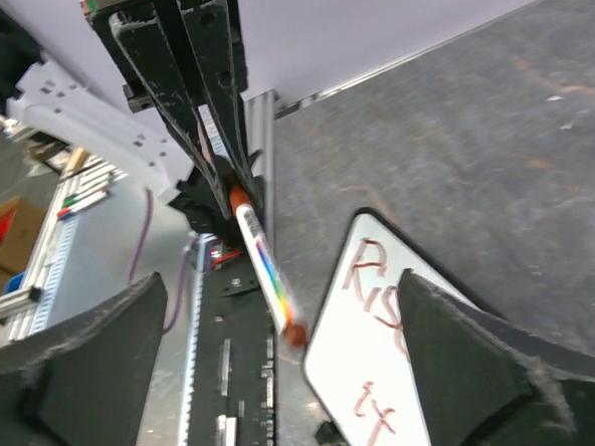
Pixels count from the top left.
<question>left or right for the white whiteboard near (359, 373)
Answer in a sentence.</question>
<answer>The white whiteboard near (359, 373) is positioned to the gripper's right.</answer>
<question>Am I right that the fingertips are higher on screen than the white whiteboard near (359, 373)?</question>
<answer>Yes.</answer>
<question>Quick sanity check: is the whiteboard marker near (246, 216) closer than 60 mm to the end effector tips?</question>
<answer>No</answer>
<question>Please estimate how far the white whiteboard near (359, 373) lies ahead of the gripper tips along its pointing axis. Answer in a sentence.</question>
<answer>Along the tool axis, the white whiteboard near (359, 373) sits beyond the tool tip by 6.3 cm.</answer>
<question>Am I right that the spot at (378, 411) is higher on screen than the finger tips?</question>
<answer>No.</answer>
